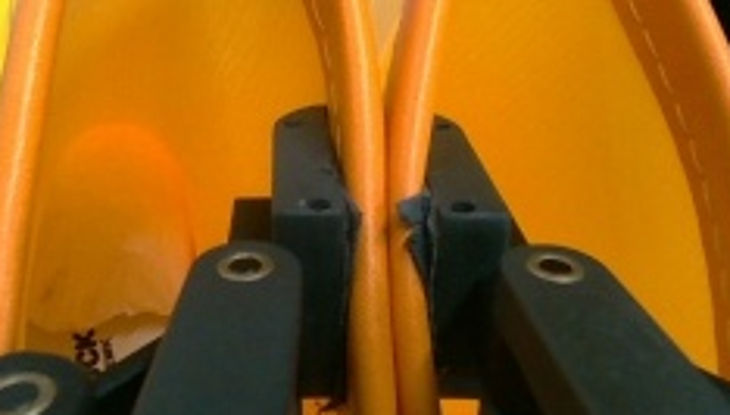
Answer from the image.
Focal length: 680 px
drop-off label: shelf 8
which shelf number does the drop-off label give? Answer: The label gives shelf 8.
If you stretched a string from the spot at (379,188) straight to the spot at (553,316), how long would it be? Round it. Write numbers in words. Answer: Three centimetres.
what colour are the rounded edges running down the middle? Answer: orange
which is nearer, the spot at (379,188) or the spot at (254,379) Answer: The spot at (254,379).
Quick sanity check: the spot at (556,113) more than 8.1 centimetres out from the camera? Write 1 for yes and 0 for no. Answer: 1
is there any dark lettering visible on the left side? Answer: Yes, there's some dark lettering at the lower left.
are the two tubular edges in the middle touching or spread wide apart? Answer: touching, side by side
